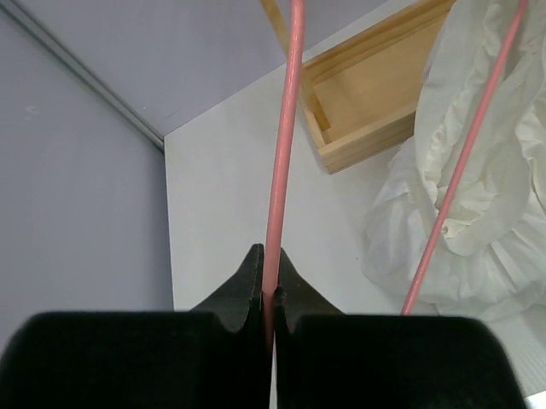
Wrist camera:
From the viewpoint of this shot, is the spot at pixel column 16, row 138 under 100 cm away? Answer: Yes.
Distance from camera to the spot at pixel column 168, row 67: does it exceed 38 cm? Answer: Yes.
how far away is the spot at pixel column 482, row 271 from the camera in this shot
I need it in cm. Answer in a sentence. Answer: From where the picture was taken, the spot at pixel column 482, row 271 is about 28.0 cm away.
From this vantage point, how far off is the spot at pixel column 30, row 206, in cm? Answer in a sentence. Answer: Measured from the camera, the spot at pixel column 30, row 206 is 42.3 cm away.
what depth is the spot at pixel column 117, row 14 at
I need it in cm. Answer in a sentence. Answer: The estimated depth of the spot at pixel column 117, row 14 from the camera is 59.7 cm.
